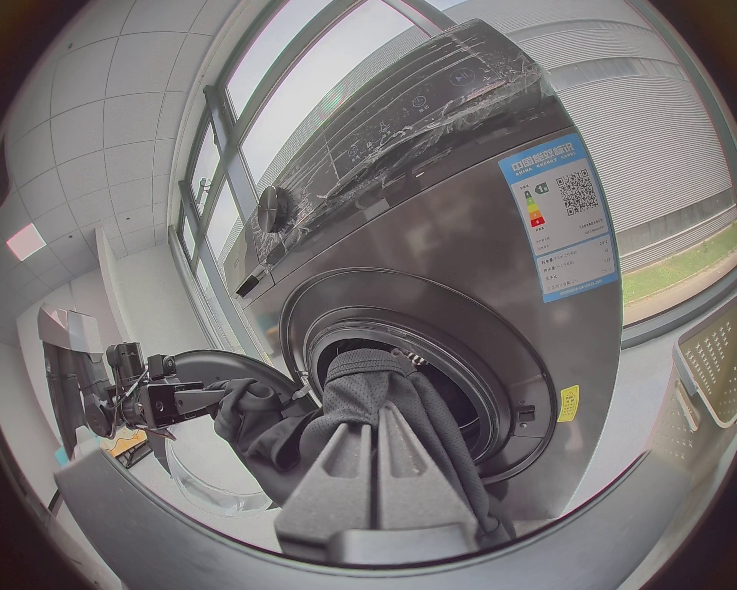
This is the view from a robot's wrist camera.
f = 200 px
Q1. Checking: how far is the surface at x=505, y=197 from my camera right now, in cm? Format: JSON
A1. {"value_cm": 11.3}

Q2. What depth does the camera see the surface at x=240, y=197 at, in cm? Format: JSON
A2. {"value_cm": 116.8}

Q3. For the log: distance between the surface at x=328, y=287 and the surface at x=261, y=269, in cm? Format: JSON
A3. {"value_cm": 13.1}

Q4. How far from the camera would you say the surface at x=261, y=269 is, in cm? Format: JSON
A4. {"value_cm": 28.8}

